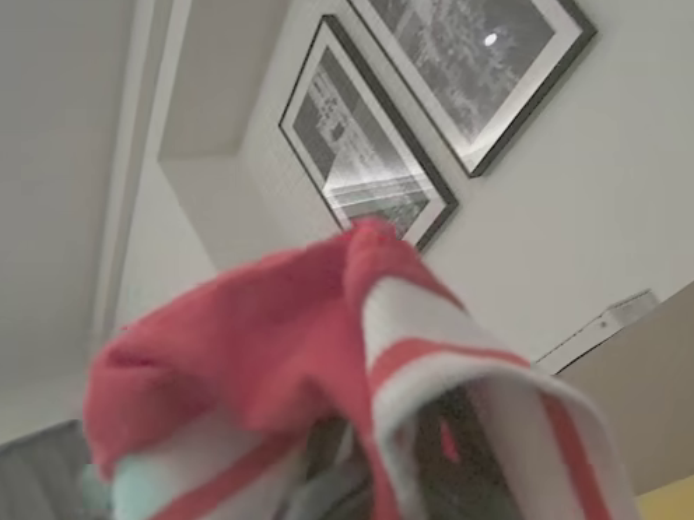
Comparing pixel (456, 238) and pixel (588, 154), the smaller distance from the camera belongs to pixel (588, 154).
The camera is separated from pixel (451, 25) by 1.42m.
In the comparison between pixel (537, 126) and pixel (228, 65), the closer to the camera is pixel (537, 126).
